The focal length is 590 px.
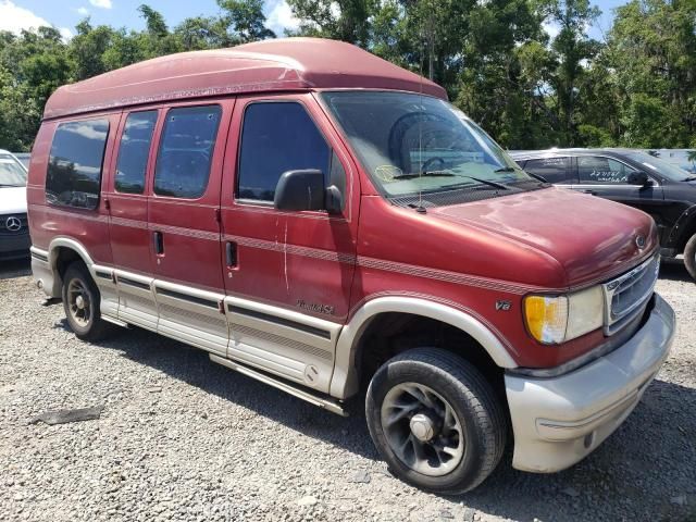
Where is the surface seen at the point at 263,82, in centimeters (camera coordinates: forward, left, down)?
(375, 54, -114)

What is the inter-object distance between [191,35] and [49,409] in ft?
120

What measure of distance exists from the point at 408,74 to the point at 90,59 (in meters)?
41.7

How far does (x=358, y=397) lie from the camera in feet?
14.0

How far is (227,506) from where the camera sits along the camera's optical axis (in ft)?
10.3

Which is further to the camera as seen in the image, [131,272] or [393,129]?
[131,272]

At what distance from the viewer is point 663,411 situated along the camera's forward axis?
3.97 meters

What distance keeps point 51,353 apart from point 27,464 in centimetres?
205

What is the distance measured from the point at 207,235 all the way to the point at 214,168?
0.46 metres

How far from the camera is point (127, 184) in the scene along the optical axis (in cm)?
470

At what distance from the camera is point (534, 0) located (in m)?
25.9

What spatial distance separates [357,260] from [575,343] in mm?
1190

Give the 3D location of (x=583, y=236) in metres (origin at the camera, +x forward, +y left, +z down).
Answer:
(2.89, -1.16, -0.12)

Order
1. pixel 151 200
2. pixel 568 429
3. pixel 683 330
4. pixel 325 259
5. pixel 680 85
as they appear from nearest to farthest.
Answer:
1. pixel 568 429
2. pixel 325 259
3. pixel 151 200
4. pixel 683 330
5. pixel 680 85

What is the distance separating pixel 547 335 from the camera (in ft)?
8.76

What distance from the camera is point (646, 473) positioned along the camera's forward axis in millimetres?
3309

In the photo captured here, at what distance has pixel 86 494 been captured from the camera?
129 inches

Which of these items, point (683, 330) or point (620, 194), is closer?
point (683, 330)

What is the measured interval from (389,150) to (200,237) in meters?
1.49

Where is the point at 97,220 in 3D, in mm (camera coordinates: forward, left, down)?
(5016, 2134, -347)

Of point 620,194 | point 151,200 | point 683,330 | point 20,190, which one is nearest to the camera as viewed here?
point 151,200

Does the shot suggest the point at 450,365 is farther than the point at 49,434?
No

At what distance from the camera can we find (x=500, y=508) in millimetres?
3068
